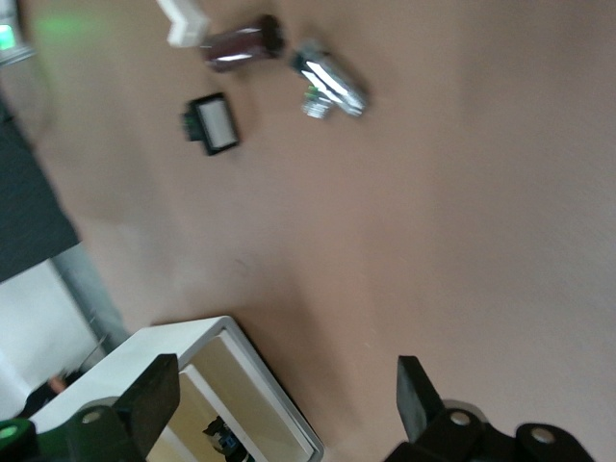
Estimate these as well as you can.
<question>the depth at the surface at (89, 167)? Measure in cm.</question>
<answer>57.1</answer>
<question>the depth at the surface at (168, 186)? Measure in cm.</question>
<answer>46.5</answer>
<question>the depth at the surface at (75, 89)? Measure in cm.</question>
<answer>48.0</answer>
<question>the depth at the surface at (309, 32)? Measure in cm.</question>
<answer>25.8</answer>
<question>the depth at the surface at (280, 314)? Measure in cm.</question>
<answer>46.2</answer>
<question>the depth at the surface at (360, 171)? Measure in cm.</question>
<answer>29.1</answer>
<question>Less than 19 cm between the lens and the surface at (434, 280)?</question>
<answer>No.</answer>
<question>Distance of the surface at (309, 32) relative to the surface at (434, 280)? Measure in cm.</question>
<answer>20.9</answer>
